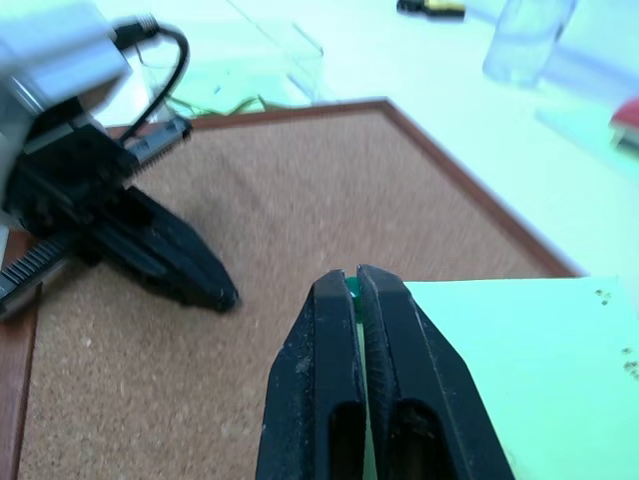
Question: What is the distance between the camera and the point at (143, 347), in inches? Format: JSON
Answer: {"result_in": 6.7}

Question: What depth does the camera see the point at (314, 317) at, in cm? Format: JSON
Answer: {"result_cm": 7.4}

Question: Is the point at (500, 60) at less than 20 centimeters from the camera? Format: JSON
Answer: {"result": false}

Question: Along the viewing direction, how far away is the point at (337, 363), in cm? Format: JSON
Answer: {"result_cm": 6.4}

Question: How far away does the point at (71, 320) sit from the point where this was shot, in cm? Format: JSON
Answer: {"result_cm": 17.6}

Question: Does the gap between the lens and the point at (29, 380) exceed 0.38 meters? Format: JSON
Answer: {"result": false}

